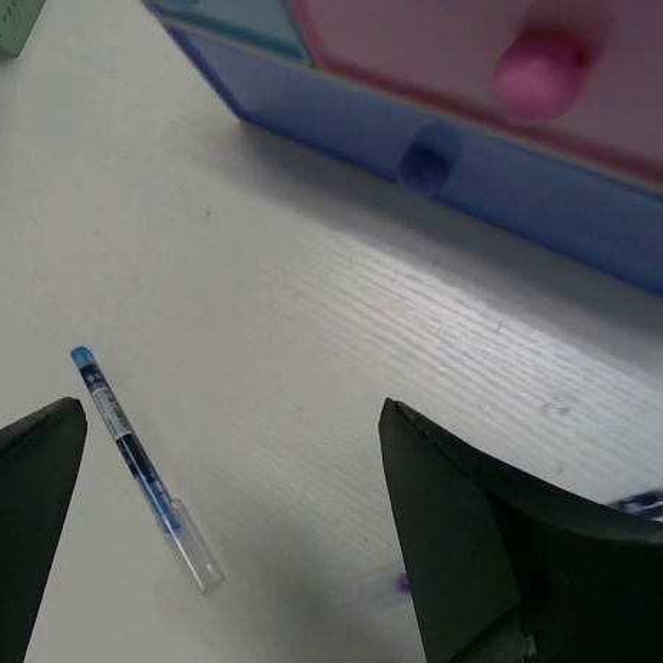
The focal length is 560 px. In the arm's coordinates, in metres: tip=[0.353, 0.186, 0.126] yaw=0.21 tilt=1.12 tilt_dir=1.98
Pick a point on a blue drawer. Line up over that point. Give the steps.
Blue drawer: at (650, 239)
Spot straight below the gripper: (334, 434)
Offset right in the picture ≈ 0.115 m
Offset up in the picture ≈ 0.056 m
Picture right, in the arm's axes = (cos(yaw), sin(yaw)) = (cos(0.21), sin(0.21)) = (0.978, 0.208)
Picture up, in the arm's axes = (-sin(yaw), cos(yaw)) = (-0.208, 0.978)
Move = offset right × picture right + offset up × picture up = 0.115 × (0.978, 0.208) + 0.056 × (-0.208, 0.978) = (0.101, 0.079) m
Target = tip + move = (0.353, 0.186) + (0.101, 0.079) = (0.454, 0.265) m
Distance to move = √(0.101² + 0.079²) = 0.128 m
Already lined up (within 0.02 m)? 0.128 ≥ 0.02, so no
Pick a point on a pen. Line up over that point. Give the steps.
Pen: at (179, 530)
Spot straight below the gripper: (334, 434)
Offset right in the picture ≈ -0.077 m
Offset up in the picture ≈ -0.045 m
Picture right, in the arm's axes = (cos(yaw), sin(yaw)) = (cos(0.21), sin(0.21)) = (0.978, 0.208)
Picture up, in the arm's axes = (-sin(yaw), cos(yaw)) = (-0.208, 0.978)
Move = offset right × picture right + offset up × picture up = -0.077 × (0.978, 0.208) + (-0.045) × (-0.208, 0.978) = (-0.066, -0.060) m
Target = tip + move = (0.353, 0.186) + (-0.066, -0.060) = (0.287, 0.126) m
Distance to move = √((-0.066)² + (-0.060)²) = 0.089 m
Already lined up (within 0.02 m)? 0.089 ≥ 0.02, so no
